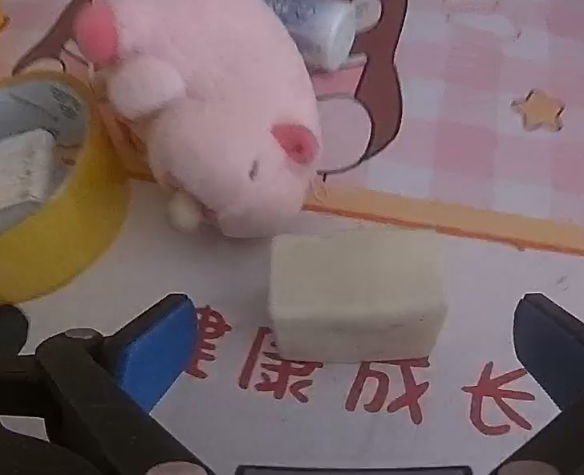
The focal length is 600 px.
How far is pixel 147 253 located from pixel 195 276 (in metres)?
0.02

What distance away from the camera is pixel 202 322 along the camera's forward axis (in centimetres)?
21.5

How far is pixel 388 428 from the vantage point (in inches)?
7.51

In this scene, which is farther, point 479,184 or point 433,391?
point 479,184

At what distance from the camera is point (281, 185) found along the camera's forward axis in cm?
20.0

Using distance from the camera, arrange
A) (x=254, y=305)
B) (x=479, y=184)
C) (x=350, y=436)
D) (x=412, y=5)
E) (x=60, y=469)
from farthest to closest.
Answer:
(x=412, y=5), (x=479, y=184), (x=254, y=305), (x=350, y=436), (x=60, y=469)

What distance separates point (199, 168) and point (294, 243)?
1.60 inches

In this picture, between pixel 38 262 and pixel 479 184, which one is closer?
pixel 38 262

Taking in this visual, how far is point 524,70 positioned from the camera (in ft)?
0.89

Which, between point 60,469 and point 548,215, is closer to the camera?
point 60,469

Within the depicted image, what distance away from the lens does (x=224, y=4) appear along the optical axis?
20.2cm

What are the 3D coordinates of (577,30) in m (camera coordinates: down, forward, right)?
(-0.111, 0.286, 0.155)

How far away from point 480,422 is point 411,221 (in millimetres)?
83

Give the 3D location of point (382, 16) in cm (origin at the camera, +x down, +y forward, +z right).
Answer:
(-11.6, 29.8, 4.7)

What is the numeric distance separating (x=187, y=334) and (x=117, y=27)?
119 millimetres

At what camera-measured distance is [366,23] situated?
0.29 m

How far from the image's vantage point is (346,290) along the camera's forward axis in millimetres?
174

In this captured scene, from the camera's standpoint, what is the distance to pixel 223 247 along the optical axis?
23.1 centimetres

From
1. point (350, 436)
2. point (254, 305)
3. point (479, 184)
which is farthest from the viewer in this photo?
point (479, 184)

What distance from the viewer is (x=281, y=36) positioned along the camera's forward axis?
8.30 inches

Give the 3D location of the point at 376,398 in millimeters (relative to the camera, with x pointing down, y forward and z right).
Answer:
(55, 197, 28)

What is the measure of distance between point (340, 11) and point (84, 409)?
226 mm

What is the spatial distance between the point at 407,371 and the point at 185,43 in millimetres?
136
